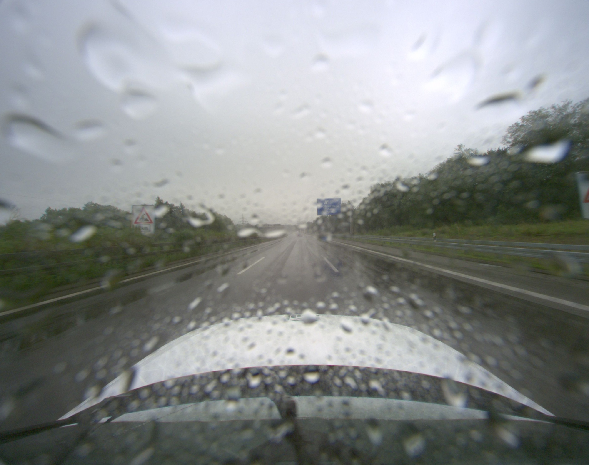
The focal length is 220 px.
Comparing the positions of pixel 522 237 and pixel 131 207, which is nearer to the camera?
pixel 131 207

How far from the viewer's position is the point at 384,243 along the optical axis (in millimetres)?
23770

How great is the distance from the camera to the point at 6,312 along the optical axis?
208 inches

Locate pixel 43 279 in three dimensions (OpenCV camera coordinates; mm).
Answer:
(-7379, 1382, 6383)

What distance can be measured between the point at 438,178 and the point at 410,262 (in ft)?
104

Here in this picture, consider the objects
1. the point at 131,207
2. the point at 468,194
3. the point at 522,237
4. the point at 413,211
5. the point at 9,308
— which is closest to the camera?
the point at 9,308

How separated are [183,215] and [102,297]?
5953mm

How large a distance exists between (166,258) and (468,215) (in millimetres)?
34517

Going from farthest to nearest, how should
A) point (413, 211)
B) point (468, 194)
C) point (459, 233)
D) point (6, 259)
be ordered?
point (413, 211), point (468, 194), point (459, 233), point (6, 259)

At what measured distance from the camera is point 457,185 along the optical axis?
2962 centimetres

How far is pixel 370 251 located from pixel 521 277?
10454mm

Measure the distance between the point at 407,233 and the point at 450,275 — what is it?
77.8 ft

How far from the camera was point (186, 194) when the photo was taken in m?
12.9

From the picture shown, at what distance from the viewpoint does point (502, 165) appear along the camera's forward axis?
1110 inches

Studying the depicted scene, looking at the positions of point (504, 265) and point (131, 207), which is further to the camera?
point (131, 207)

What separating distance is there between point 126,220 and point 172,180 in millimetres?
3189

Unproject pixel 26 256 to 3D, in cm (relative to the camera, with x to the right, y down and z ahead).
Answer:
(-775, 70, 627)

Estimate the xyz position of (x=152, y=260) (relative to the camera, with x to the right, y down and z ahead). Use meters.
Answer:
(-7.21, 1.44, 10.87)

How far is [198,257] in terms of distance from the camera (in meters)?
15.3

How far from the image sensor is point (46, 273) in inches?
251

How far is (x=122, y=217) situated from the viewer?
39.3 feet

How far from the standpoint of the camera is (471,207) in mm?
28491

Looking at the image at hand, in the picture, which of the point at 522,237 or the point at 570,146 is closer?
the point at 570,146
